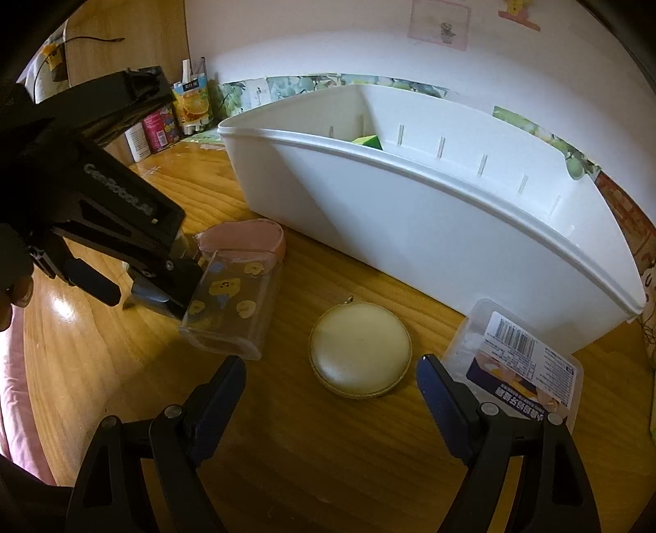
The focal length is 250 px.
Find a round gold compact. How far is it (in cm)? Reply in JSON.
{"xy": [360, 355], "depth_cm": 12.2}
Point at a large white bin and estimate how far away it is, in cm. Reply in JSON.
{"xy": [431, 213], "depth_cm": 11.0}
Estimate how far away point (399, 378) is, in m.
0.118
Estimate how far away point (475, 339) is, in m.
0.106
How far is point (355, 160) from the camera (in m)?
0.112
